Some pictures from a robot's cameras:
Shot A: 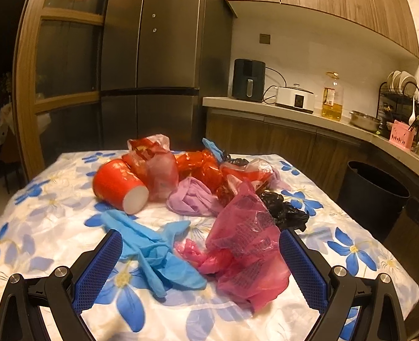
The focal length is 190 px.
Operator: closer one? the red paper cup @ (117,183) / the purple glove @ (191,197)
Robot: the red paper cup
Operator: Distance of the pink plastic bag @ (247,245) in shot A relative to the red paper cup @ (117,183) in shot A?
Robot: 205 mm
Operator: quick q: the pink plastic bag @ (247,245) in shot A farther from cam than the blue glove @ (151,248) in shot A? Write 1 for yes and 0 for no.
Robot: 0
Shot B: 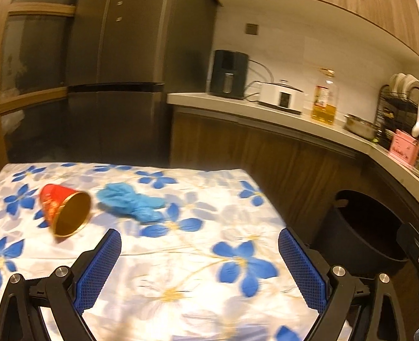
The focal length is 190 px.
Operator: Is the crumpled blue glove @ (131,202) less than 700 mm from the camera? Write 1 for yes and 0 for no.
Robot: 1
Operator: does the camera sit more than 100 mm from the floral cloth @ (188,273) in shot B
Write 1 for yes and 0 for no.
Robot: 1
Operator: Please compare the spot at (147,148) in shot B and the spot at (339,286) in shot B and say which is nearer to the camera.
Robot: the spot at (339,286) in shot B
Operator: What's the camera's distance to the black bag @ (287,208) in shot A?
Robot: 254 mm
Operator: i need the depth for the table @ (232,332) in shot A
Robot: 130 mm
